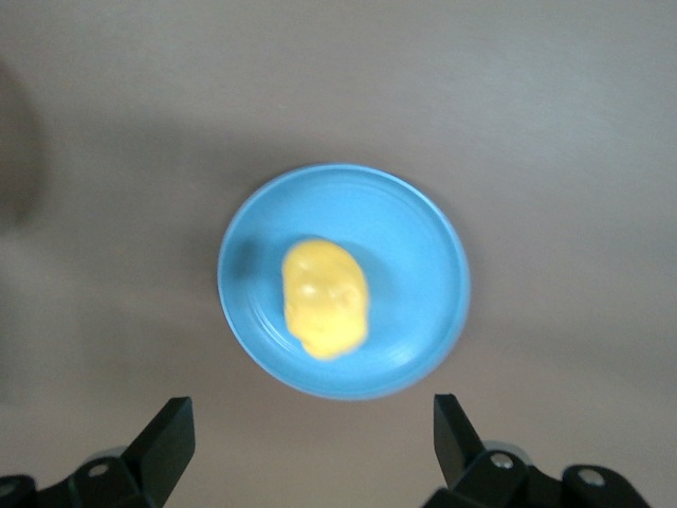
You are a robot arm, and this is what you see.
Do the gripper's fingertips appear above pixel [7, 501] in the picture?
Yes.
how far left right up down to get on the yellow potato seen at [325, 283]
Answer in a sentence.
Relative to where the gripper currently aims, the yellow potato seen at [325, 283] lies 0.001 m to the right and 0.025 m up.
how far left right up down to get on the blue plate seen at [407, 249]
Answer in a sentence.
Relative to where the gripper currently aims, the blue plate seen at [407, 249] lies 0.065 m to the right and 0.046 m up.
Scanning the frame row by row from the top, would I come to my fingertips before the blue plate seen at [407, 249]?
No.
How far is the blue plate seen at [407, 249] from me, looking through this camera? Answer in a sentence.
Looking through the camera, the blue plate seen at [407, 249] is about 0.322 m away.
